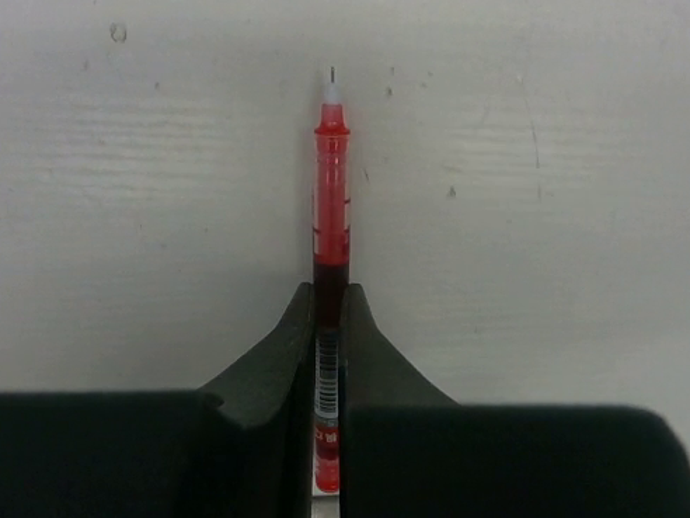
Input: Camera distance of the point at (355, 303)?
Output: Estimated at 0.130 metres.
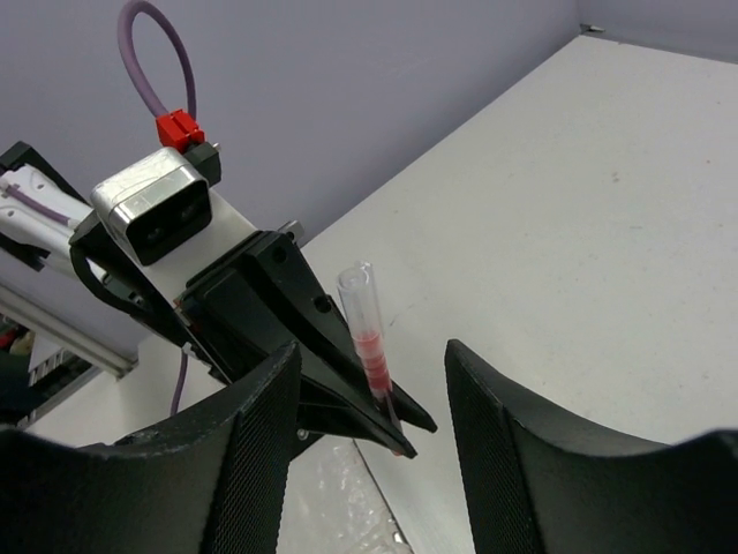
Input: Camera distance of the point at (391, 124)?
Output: Estimated at 0.781 metres.
